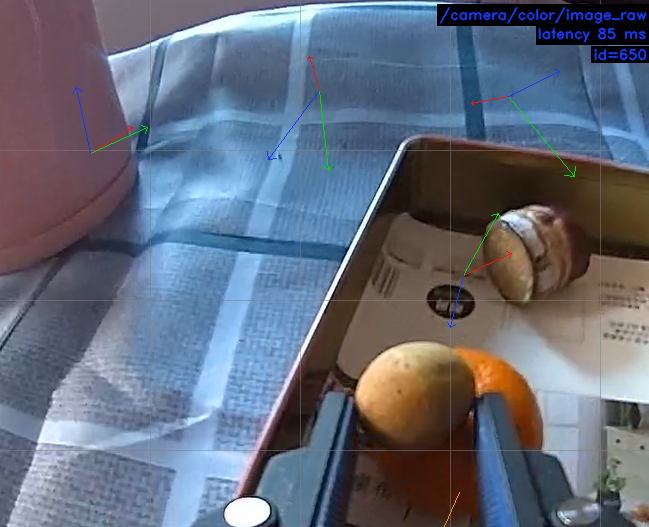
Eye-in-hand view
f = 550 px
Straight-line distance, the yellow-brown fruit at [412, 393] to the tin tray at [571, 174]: 0.140 meters.
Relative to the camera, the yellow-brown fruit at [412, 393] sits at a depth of 0.109 meters.
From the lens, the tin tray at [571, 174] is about 0.203 meters away.
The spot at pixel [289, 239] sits 0.239 meters from the camera.
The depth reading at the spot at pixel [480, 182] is 0.220 meters.
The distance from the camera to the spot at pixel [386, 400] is 0.110 meters.
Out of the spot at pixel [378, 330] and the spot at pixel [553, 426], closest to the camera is the spot at pixel [553, 426].
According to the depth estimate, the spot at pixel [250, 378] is 0.185 meters from the camera.
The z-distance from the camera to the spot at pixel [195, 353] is 0.196 meters.
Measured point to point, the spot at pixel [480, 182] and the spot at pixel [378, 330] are 0.079 meters apart.
